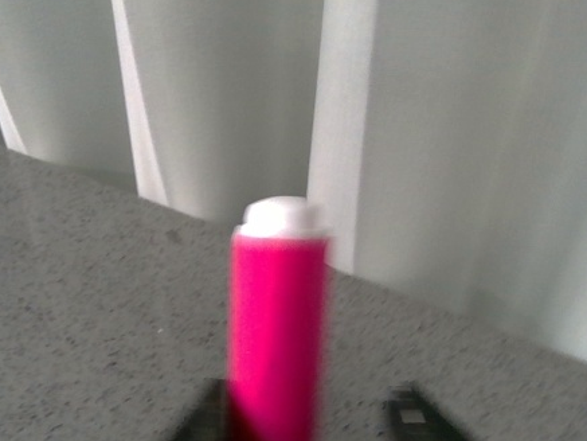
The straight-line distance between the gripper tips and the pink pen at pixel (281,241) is 3.0 centimeters.
